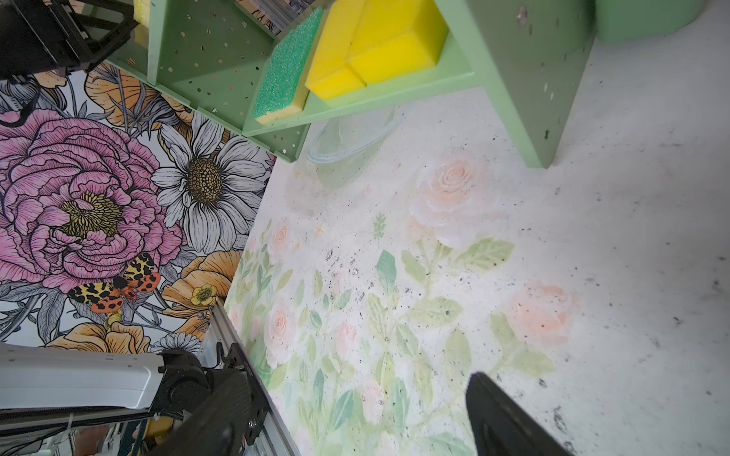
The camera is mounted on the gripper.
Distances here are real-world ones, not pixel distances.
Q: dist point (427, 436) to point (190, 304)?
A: I'd say 69.1 cm.
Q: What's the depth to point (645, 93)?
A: It's roughly 19.1 cm from the lens.
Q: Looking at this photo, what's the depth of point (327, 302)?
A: Roughly 38.7 cm from the viewpoint.
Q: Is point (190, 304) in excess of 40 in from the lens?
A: nope
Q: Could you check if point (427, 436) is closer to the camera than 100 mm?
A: nope
